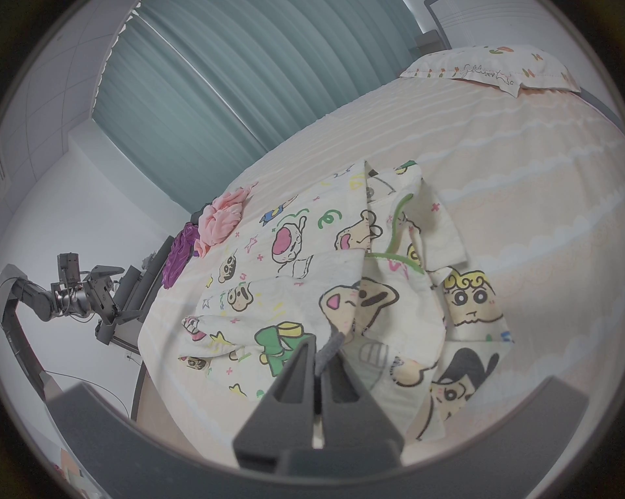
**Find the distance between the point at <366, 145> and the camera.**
Roughly 11.0in.

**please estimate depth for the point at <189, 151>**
Looks like 56.6in.

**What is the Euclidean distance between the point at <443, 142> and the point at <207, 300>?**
I'd say 14.3in.

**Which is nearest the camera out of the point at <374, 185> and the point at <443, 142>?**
I'd say the point at <374, 185>.

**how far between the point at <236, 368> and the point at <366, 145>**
Around 15.0in.

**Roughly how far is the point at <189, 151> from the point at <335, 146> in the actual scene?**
Approximately 76.5in.

